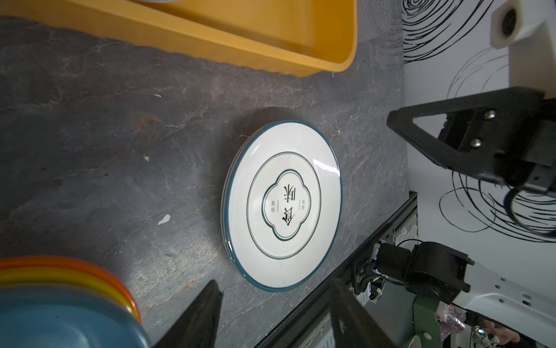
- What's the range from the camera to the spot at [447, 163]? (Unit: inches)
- Around 6.8 in
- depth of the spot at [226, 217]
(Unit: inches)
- Around 7.3 in
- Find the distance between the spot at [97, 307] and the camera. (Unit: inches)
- Around 3.4 in
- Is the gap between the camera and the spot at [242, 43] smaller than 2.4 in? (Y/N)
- N
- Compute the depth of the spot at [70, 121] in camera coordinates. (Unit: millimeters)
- Around 140 mm
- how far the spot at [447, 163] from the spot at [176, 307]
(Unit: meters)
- Around 0.283 m
